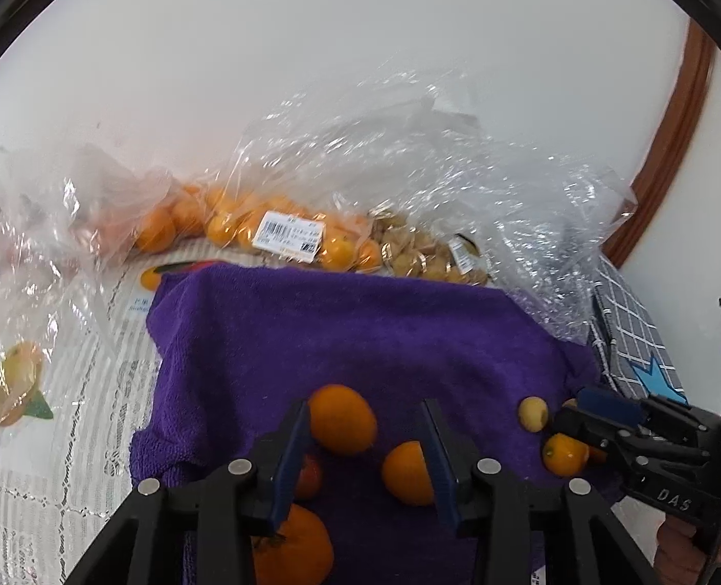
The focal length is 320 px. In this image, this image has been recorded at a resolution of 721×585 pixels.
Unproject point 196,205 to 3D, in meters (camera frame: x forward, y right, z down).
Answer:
(0.265, -0.156, -0.087)

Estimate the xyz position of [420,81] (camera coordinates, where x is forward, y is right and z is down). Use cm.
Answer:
(28.1, 6.2, -23.2)

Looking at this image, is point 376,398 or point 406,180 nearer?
point 376,398

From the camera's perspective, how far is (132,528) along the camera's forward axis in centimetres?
4.3

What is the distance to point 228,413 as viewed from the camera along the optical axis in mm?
143

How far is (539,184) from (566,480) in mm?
258

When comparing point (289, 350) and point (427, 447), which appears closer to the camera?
point (427, 447)

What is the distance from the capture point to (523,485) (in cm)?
6.0

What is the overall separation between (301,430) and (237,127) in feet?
1.014

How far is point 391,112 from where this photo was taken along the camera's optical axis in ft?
0.978

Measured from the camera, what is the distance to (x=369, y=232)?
0.985ft

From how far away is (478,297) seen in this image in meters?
0.264

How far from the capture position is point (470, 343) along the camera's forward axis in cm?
24.8

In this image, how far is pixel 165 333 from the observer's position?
159 millimetres

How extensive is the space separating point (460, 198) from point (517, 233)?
2.78 inches

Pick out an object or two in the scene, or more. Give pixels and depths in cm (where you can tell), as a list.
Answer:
- orange [342, 420]: 13.4 cm
- purple towel [369, 341]: 22.0 cm
- white wall [318, 49]
- white lace-pattern tablecloth [37, 484]

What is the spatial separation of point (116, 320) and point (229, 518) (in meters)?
0.186
